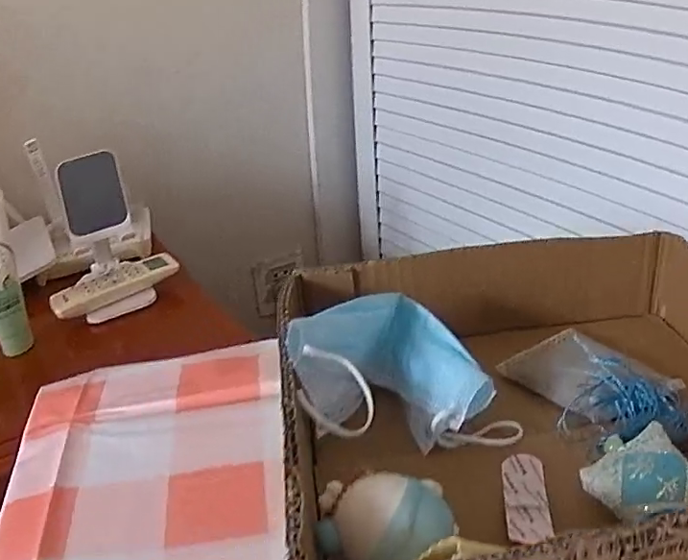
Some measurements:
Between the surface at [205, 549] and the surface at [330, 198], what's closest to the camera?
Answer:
the surface at [205, 549]
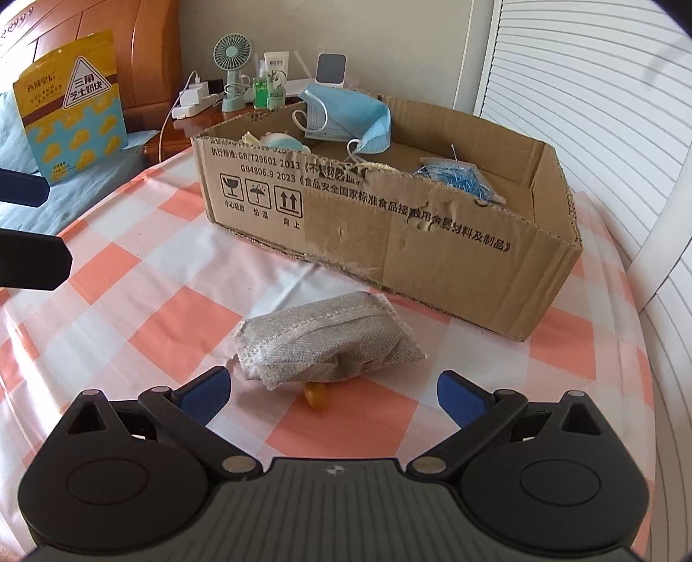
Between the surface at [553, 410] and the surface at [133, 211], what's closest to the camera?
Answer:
the surface at [553, 410]
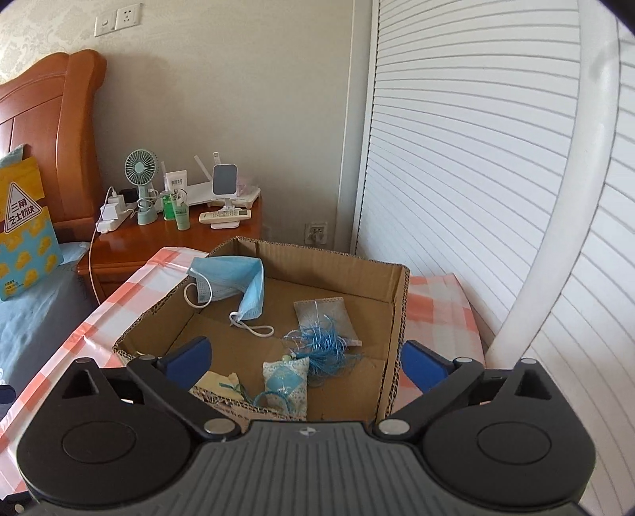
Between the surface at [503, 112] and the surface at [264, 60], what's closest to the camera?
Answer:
the surface at [503, 112]
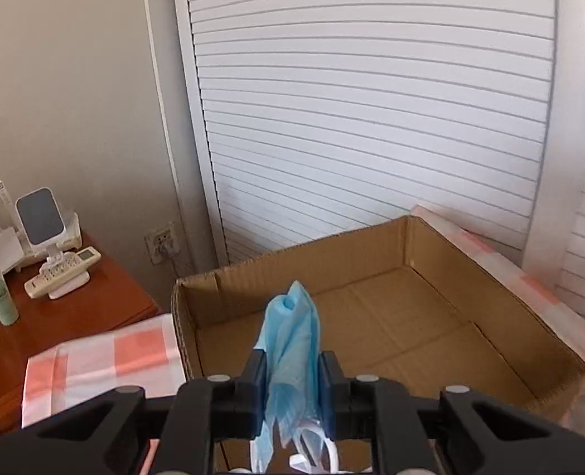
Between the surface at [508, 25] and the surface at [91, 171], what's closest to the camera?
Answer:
the surface at [508, 25]
